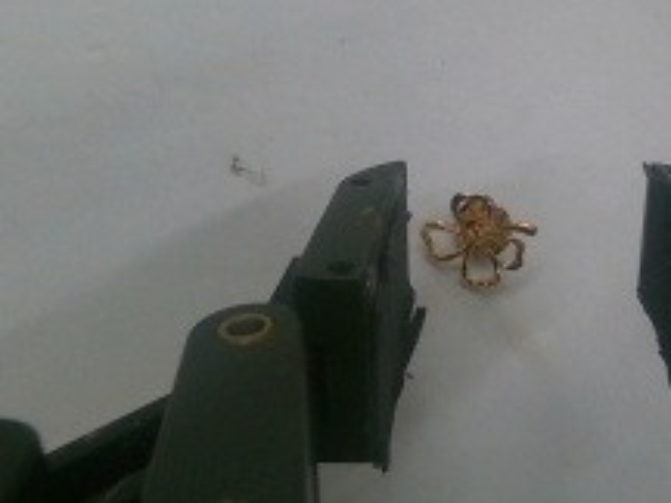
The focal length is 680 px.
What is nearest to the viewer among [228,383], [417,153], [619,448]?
[228,383]

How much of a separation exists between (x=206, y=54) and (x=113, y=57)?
1.7cm

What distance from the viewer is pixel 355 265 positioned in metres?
0.073

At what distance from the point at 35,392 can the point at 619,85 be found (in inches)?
5.07

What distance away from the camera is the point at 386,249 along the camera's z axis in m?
0.083

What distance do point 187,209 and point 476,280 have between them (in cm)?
5.2

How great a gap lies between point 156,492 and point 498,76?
0.384 feet

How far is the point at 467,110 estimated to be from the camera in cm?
13.9

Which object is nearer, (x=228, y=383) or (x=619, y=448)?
(x=228, y=383)

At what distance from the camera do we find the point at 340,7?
0.147 meters

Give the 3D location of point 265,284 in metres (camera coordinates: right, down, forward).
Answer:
(-0.011, 0.005, 0.119)

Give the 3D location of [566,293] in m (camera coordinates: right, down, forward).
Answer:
(0.044, 0.008, 0.123)

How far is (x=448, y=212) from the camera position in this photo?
0.128 m

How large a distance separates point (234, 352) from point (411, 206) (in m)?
0.067

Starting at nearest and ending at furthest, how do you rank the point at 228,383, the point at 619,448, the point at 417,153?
1. the point at 228,383
2. the point at 619,448
3. the point at 417,153

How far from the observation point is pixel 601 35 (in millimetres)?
152

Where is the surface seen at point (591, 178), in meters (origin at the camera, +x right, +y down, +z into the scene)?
(0.054, -0.015, 0.135)

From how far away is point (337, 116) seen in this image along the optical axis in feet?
0.443

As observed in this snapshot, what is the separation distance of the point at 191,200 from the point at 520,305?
62mm

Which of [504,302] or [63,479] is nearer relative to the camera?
[63,479]

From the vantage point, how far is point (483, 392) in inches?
4.51

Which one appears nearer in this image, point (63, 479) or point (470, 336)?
point (63, 479)

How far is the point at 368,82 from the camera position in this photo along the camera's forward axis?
13.9 cm
